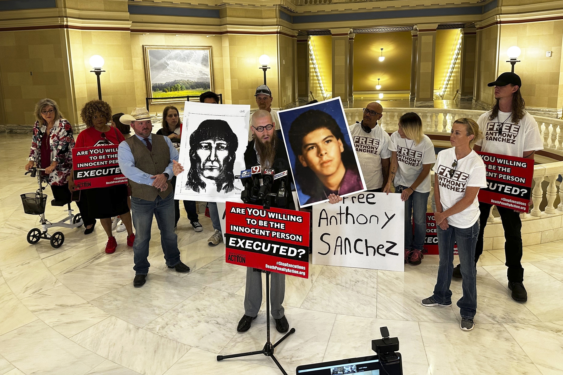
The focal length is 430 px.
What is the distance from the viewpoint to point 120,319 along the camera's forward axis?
4.52 m

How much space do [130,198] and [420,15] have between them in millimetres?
19928

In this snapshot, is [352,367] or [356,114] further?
[356,114]

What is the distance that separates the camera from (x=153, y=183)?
4.93m

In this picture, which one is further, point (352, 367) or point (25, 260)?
point (25, 260)

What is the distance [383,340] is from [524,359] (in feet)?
7.74

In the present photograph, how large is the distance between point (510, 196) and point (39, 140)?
20.9 feet

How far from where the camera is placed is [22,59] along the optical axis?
1580 cm

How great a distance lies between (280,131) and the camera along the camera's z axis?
4.25 meters

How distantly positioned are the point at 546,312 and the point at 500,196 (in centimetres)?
127

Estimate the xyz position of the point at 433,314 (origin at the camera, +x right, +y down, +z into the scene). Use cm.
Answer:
(157, 131, 443)

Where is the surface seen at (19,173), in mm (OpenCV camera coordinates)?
(-6665, -351, 10875)

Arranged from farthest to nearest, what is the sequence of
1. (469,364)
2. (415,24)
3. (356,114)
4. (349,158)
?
(415,24), (356,114), (349,158), (469,364)

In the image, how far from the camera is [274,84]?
67.0 feet

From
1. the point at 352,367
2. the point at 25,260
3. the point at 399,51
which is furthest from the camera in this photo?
the point at 399,51

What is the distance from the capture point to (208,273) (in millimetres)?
5559

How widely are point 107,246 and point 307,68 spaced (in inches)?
822

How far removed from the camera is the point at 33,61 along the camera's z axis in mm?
15680

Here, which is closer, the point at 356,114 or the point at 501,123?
the point at 501,123

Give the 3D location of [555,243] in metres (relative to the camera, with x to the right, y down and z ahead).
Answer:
(3.87, 0.79, 6.06)

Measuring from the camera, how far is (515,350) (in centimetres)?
376

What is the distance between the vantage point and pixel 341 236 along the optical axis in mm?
5574

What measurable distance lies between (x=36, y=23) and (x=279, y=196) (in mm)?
15480
